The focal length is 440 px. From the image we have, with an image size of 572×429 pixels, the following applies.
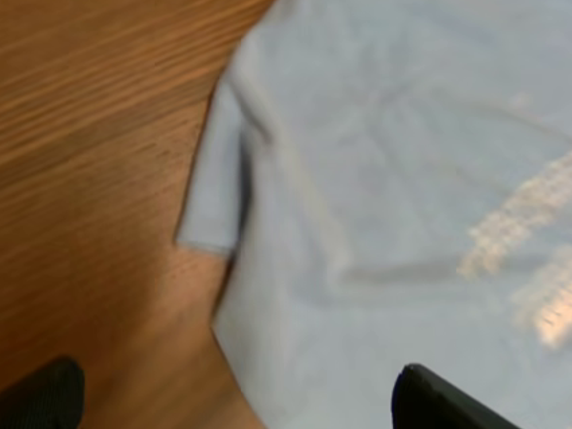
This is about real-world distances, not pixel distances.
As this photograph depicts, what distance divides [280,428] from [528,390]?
0.143 m

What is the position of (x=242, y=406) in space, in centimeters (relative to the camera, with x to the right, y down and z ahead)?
(-2.1, 9.1, 20.3)

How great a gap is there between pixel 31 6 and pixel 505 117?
0.253 metres

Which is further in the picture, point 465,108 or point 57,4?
point 465,108

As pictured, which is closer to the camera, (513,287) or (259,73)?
(259,73)

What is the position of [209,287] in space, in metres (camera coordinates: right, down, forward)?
(-0.036, 0.034, 0.202)

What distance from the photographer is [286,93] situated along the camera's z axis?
0.728 ft

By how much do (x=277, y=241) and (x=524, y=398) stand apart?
166mm

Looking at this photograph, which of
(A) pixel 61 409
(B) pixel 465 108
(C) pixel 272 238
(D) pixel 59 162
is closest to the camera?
(A) pixel 61 409

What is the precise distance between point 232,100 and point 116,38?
0.061 meters

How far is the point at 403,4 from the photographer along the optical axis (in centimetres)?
24.7

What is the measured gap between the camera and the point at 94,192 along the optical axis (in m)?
0.190

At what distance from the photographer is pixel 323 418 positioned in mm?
214

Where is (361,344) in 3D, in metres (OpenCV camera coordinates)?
(0.038, 0.066, 0.224)

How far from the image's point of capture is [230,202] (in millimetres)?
209

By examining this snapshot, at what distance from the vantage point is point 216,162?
208mm

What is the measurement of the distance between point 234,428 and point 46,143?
0.157 metres

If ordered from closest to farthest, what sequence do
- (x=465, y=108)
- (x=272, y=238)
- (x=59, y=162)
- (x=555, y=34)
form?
1. (x=59, y=162)
2. (x=272, y=238)
3. (x=465, y=108)
4. (x=555, y=34)

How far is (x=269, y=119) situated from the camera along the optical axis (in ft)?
0.716

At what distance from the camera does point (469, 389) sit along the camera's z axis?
241mm

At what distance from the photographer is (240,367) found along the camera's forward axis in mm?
204

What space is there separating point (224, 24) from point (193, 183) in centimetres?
8.1

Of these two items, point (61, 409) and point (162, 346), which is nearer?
point (61, 409)
